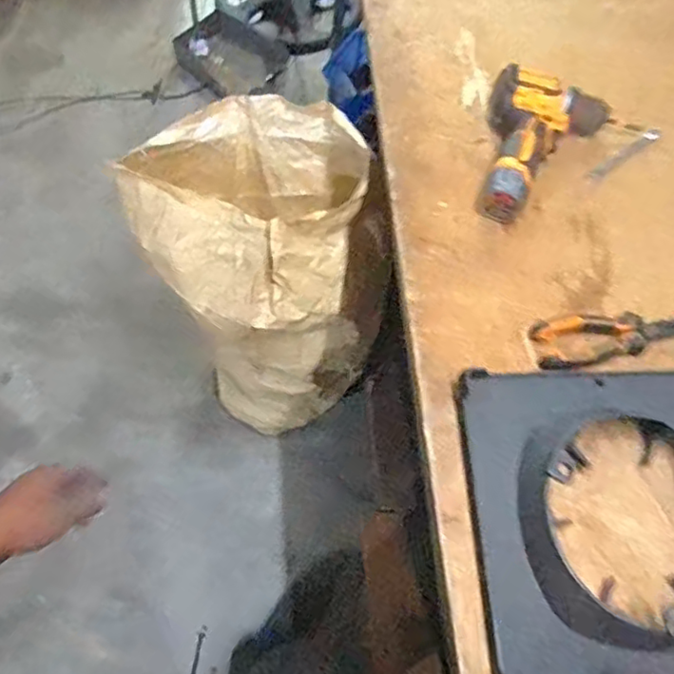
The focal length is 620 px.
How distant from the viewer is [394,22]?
2.791 ft

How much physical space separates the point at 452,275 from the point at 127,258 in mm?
1059

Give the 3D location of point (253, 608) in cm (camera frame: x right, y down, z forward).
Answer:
(-17.4, 56.7, 128.3)

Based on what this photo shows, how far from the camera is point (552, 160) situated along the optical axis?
0.777m

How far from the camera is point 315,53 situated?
1.959 meters

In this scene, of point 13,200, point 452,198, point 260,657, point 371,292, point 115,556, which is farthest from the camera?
point 13,200

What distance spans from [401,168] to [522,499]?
0.412 metres

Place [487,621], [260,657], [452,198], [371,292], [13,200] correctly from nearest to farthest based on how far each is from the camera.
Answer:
[487,621] < [452,198] < [371,292] < [260,657] < [13,200]

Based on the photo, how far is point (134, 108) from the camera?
5.979 ft

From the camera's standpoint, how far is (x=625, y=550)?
1.931ft

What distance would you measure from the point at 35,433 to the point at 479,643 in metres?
1.146

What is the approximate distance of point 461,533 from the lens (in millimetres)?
583

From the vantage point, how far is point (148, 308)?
1.498 meters

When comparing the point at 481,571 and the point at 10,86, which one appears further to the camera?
the point at 10,86

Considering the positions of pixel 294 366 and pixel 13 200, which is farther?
pixel 13 200

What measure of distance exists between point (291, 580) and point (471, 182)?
0.928m

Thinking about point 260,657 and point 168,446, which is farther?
point 168,446

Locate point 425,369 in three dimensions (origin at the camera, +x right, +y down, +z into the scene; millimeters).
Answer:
(92, 34, 647)

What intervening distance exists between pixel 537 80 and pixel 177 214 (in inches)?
20.02

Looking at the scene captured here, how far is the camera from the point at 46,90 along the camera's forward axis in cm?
182.5

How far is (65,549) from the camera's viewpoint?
1271 mm

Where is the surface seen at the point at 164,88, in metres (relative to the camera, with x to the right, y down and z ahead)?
(-0.515, -0.741, 1.845)

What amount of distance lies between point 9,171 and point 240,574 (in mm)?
1235
